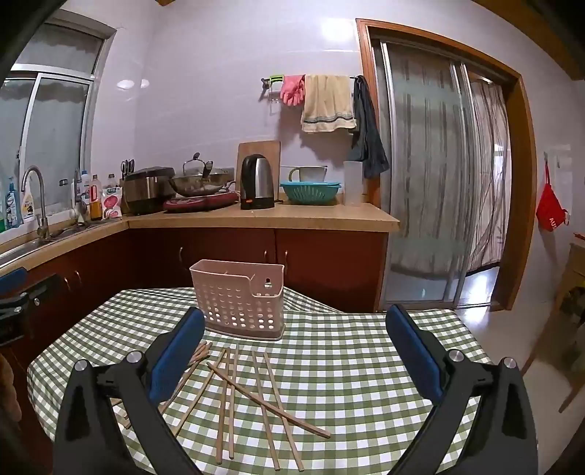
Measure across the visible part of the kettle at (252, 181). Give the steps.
True span ≈ 13.4 cm
Endpoints: (240, 182), (272, 180)
Span in the image = √((272 - 240)² + (182 - 180)²) = 32 px
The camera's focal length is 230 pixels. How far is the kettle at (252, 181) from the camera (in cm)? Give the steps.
Distance = focal length · true span / span in the image = 230 · 13.4 / 32 = 96.3 cm
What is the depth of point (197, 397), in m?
0.269
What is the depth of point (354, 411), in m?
0.256
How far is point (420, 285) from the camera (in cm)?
155.0
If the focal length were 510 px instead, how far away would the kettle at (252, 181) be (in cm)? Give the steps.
Distance = focal length · true span / span in the image = 510 · 13.4 / 32 = 213.6 cm
